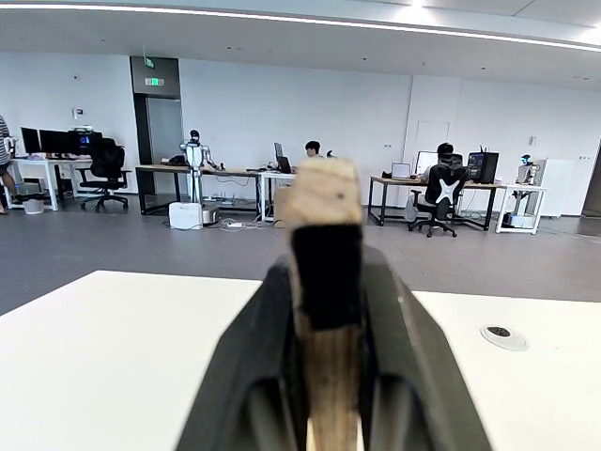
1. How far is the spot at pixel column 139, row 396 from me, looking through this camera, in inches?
Roughly 11.7 in
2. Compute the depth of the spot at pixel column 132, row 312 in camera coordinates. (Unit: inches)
Roughly 17.6 in
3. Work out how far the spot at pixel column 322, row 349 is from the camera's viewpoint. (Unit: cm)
Roughly 6.6 cm
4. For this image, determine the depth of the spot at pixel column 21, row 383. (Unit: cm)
Roughly 29.8 cm
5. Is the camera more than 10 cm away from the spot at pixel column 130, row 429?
Yes
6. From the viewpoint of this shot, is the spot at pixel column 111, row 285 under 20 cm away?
No
